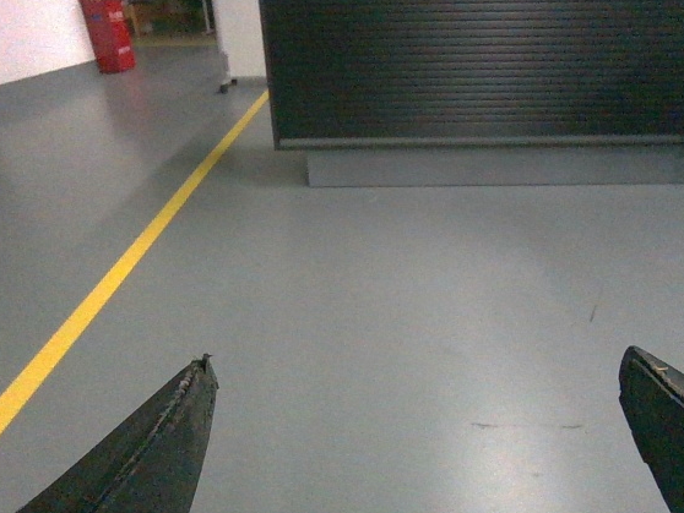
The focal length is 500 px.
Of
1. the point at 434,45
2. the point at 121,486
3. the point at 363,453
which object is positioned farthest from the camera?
the point at 434,45

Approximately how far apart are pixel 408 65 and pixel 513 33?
0.31 m

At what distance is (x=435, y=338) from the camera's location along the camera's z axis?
3.137 ft

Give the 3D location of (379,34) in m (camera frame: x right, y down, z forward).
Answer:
(0.107, -0.634, 1.414)

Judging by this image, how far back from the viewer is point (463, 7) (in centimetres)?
136.6

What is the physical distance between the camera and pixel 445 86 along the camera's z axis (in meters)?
1.46

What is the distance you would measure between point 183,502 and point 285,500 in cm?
66.6

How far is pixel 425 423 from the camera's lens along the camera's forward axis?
2.551ft

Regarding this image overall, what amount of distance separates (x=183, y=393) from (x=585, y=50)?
5.313 feet

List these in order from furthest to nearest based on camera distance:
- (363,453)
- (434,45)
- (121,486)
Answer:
(434,45) > (363,453) > (121,486)

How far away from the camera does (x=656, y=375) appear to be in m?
0.08

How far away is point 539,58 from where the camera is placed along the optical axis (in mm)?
1412

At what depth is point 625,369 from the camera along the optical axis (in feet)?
0.31

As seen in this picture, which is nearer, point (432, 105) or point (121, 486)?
point (121, 486)

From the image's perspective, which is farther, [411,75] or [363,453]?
[411,75]

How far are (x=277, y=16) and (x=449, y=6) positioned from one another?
1.584 feet

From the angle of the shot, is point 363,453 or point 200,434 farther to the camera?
point 363,453

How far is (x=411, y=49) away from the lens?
56.17 inches

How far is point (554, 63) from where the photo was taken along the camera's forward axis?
1416 mm

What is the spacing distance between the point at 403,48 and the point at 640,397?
58.42 inches

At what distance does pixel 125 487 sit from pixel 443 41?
152.2 centimetres

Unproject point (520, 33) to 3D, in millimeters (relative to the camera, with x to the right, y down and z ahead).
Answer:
(508, -637, 1388)

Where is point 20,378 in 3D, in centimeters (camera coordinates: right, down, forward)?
(-58.5, 22.4, 92.2)
